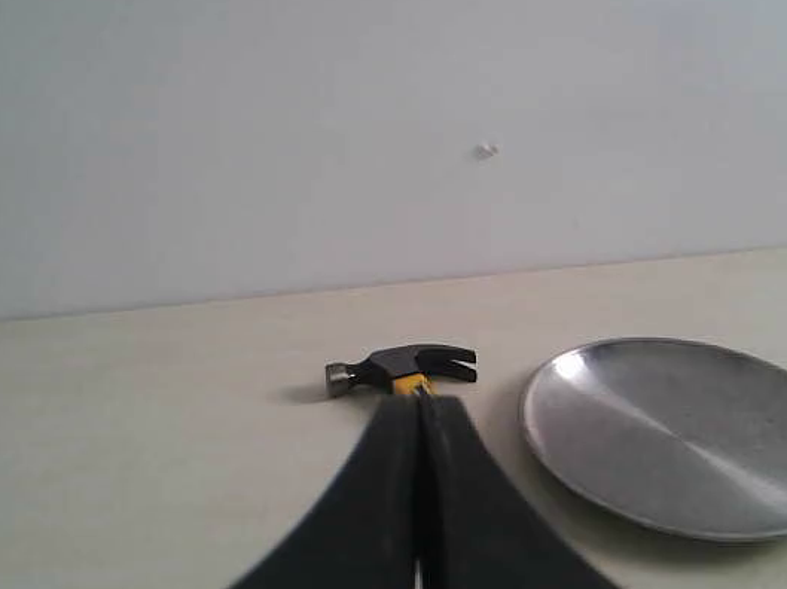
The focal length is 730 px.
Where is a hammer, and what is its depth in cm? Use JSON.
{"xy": [400, 369], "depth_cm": 51.1}
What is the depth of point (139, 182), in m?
0.624
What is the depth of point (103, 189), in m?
0.624
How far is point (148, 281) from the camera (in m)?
0.664
